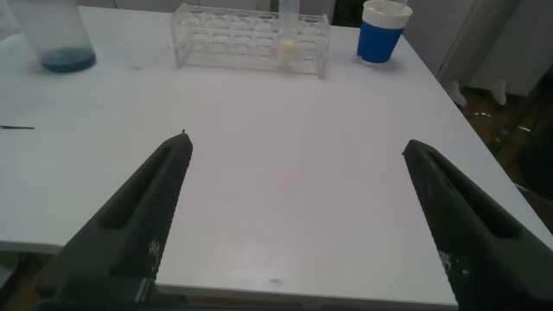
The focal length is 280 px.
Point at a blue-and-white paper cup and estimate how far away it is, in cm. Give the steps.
Location: (386, 14)
Opposite edges: (361, 30), (400, 36)
Size in pixels = √((400 - 361)² + (36 - 30)²) = 39 px
Physical size ≈ 6.4 cm
Distance = focal length · physical size / size in pixels = 280 · 6.4 / 39 = 45.9 cm
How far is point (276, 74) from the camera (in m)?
0.45
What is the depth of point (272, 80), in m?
0.43
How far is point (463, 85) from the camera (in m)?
1.75
